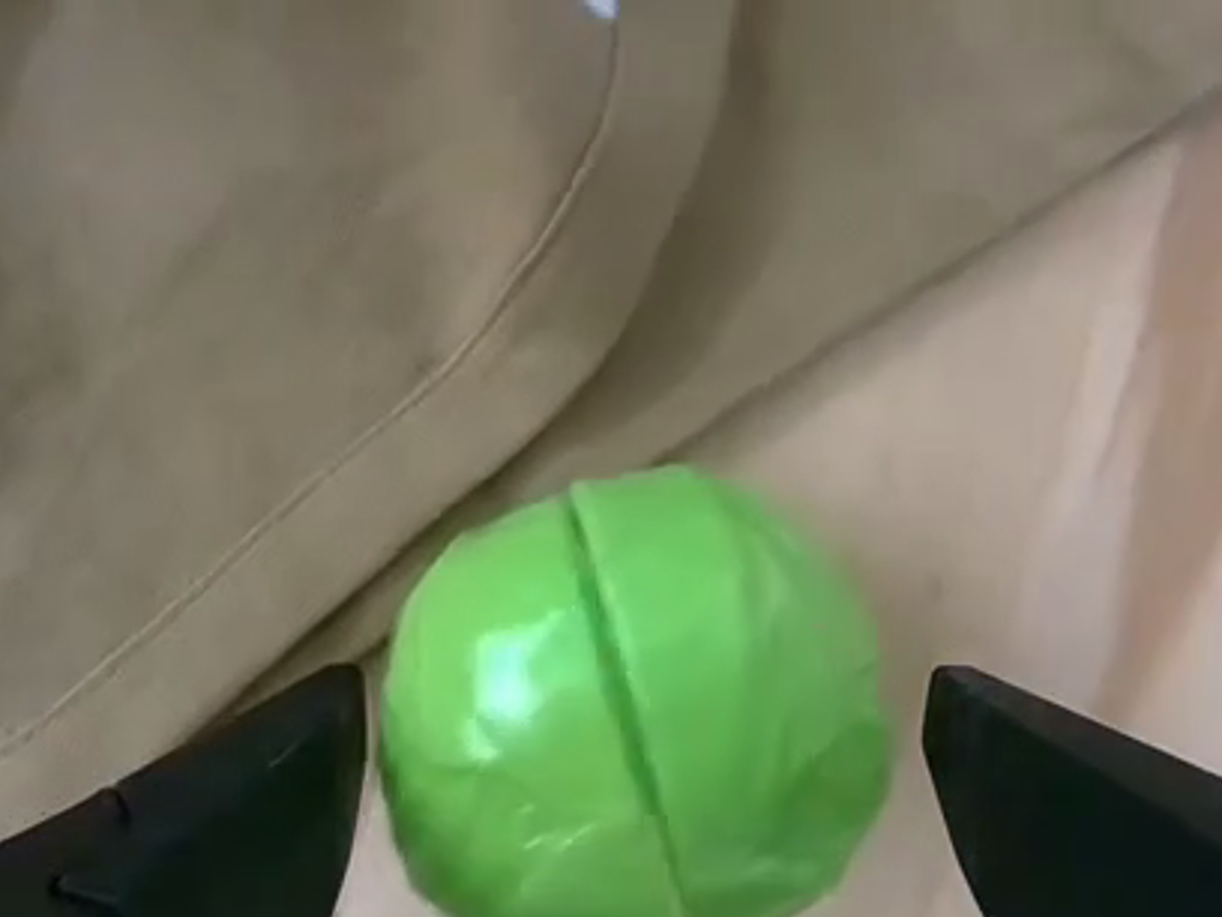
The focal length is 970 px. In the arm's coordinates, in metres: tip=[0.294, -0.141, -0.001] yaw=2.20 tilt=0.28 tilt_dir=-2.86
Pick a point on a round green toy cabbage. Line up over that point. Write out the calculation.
Round green toy cabbage: pixel (636, 720)
Where the gripper would land: (667, 716)
Error right in the image ≈ -0.007 m
Error up in the image ≈ 0.006 m
Image right, in the arm's axes = (cos(yaw), sin(yaw)) = (cos(2.20), sin(2.20)) = (-0.589, 0.808)
Image up, in the arm's axes = (-sin(yaw), cos(yaw)) = (-0.808, -0.589)
Move = error right · image right + error up · image up = -0.007 · (-0.589, 0.808) + 0.006 · (-0.808, -0.589) = (-0.001, -0.009) m
Goal = tip + move = (0.294, -0.141) + (-0.001, -0.009) = (0.293, -0.150) m
Distance to move = √((-0.001)² + (-0.009)²) = 0.009 m
Lined up before the move (within 0.02 m)? 0.009 < 0.02, so yes
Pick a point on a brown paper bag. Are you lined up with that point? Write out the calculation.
Brown paper bag: pixel (64, 331)
Where the gripper would land: (667, 716)
Error right in the image ≈ -0.066 m
Error up in the image ≈ 0.043 m
Image right, in the arm's axes = (cos(yaw), sin(yaw)) = (cos(2.20), sin(2.20)) = (-0.589, 0.808)
Image up, in the arm's axes = (-sin(yaw), cos(yaw)) = (-0.808, -0.589)
Move = error right · image right + error up · image up = -0.066 · (-0.589, 0.808) + 0.043 · (-0.808, -0.589) = (0.004, -0.079) m
Goal = tip + move = (0.294, -0.141) + (0.004, -0.079) = (0.298, -0.220) m
Distance to move = √(0.004² + (-0.079)²) = 0.079 m
Lined up (within 0.02 m)? 0.079 ≥ 0.02, so no
